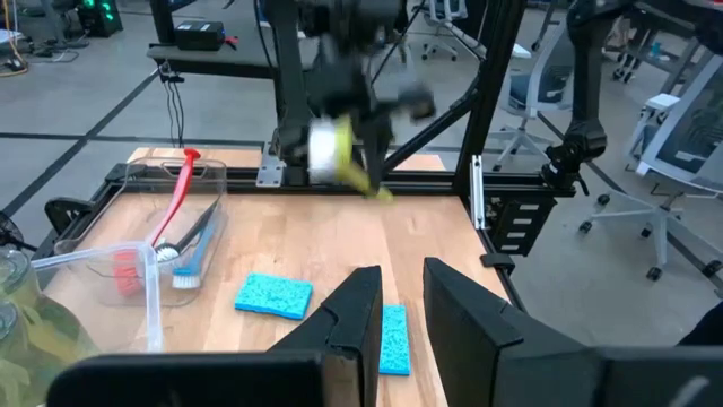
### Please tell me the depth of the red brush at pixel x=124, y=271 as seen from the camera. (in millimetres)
about 450 mm

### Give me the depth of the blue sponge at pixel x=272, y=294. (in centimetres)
about 54.6 cm

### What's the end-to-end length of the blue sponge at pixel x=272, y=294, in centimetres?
about 10.3 cm

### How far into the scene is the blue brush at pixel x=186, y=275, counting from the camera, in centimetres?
about 55.1 cm

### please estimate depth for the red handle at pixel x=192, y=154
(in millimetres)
about 640 mm

